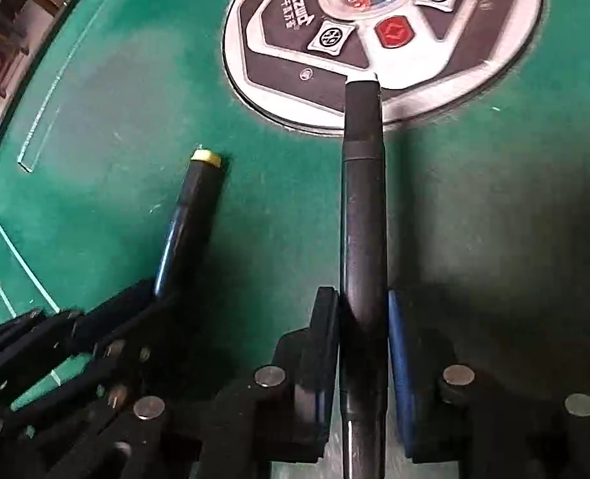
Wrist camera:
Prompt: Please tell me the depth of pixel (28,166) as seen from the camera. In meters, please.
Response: Approximately 0.309 meters

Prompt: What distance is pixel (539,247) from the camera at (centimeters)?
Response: Approximately 12.9 centimeters

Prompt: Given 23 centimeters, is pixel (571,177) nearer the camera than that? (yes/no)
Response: Yes

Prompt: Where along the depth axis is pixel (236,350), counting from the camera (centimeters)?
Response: Approximately 17.4 centimeters

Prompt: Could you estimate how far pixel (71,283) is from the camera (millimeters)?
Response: Approximately 238 millimeters

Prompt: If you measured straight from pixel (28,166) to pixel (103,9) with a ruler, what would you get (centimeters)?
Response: Approximately 17.1 centimeters

